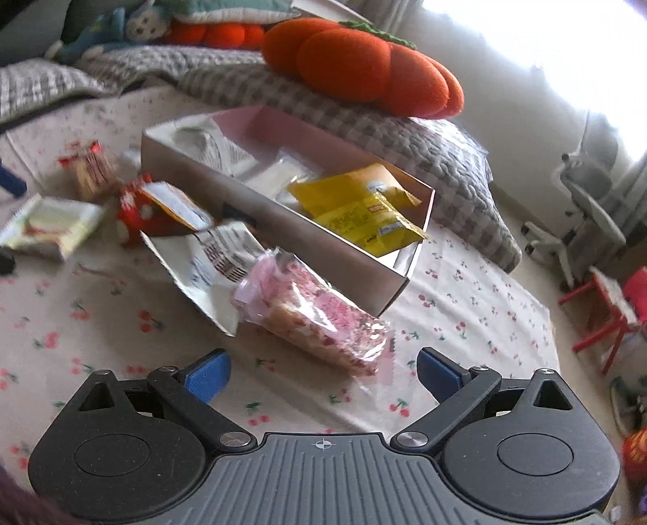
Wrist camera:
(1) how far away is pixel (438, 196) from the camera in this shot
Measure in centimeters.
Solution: Roughly 36.9 centimeters from the viewpoint.
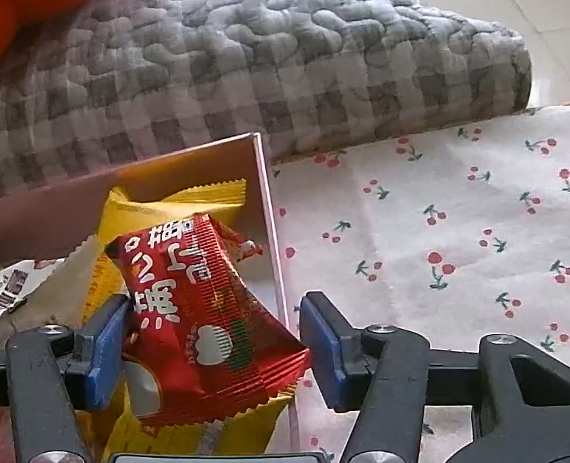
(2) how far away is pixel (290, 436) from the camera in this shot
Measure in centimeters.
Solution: Roughly 15.8 centimeters from the viewpoint.
